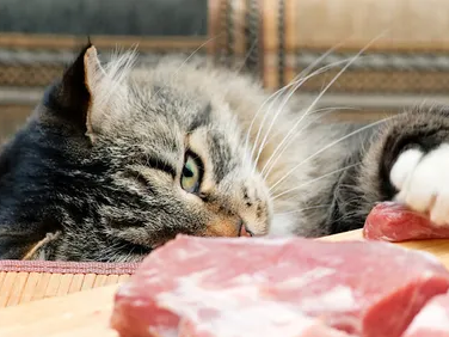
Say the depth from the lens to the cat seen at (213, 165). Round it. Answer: About 57 cm.
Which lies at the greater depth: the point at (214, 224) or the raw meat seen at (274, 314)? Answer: The point at (214, 224).
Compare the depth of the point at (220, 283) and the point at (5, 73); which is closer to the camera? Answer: The point at (220, 283).
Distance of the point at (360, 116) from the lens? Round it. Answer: About 77 cm.
